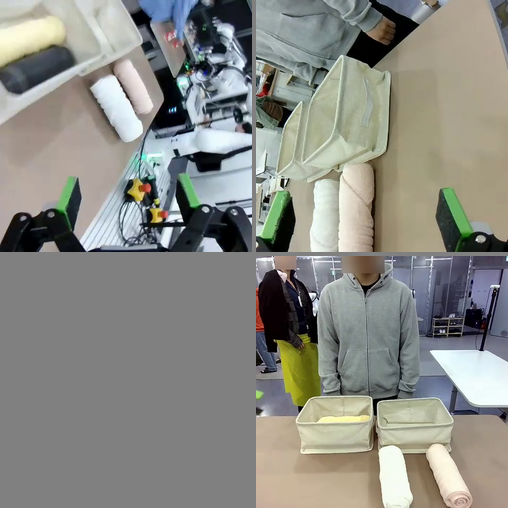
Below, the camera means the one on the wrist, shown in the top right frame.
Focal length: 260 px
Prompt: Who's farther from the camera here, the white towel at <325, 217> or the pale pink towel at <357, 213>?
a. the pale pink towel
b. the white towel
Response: b

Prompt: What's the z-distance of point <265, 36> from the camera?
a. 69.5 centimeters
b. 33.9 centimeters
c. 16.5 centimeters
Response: a

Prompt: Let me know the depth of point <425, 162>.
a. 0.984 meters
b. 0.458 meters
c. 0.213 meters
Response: b

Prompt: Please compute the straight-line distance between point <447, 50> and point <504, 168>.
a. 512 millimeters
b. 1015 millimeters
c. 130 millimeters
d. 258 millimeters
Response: d

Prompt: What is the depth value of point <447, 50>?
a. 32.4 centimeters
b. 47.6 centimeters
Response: b

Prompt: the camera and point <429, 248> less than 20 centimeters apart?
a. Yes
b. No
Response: b

